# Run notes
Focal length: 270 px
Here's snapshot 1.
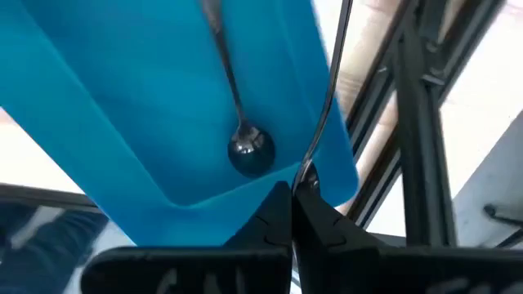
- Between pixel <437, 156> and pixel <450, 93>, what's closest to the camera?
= pixel <437, 156>
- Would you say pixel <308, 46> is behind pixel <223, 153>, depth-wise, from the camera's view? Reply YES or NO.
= NO
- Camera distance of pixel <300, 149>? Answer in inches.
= 10.2
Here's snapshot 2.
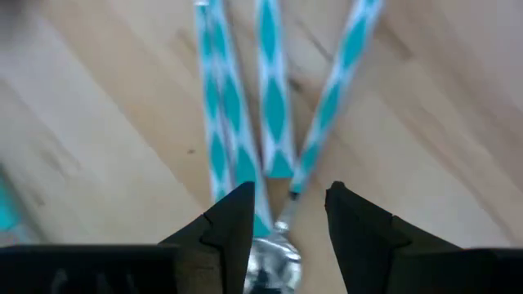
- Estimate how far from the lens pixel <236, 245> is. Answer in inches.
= 2.8
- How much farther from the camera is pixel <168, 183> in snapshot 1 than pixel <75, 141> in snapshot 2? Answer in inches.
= 4.2
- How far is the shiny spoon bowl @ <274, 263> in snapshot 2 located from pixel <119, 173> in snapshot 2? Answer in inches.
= 3.9
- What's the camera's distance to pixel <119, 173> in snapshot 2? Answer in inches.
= 5.9
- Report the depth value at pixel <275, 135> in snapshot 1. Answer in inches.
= 9.8
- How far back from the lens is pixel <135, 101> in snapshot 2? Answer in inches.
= 5.6
